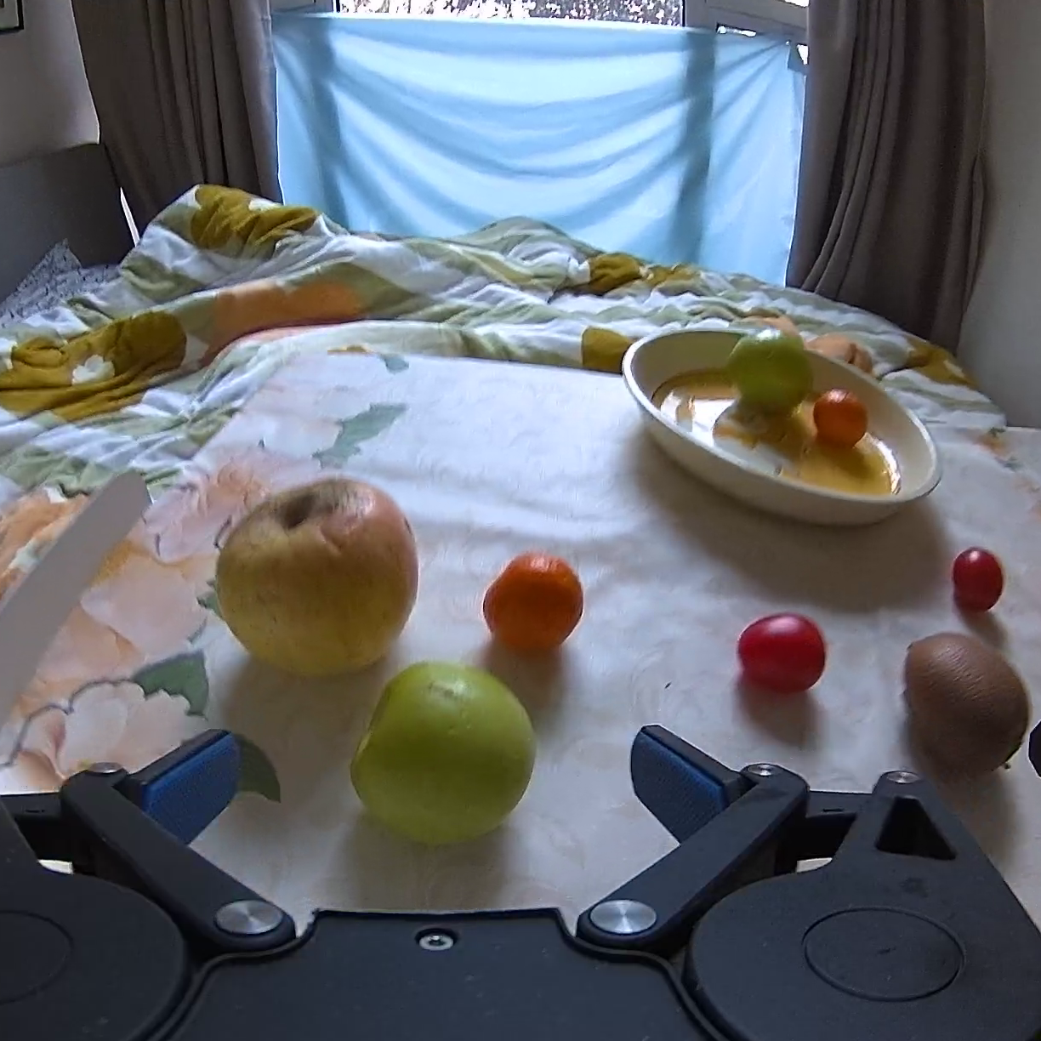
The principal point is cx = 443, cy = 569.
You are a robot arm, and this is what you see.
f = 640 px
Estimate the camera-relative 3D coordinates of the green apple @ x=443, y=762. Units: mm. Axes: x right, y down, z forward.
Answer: (2, 42, 152)
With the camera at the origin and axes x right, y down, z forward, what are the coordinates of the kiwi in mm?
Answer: (184, 38, 160)
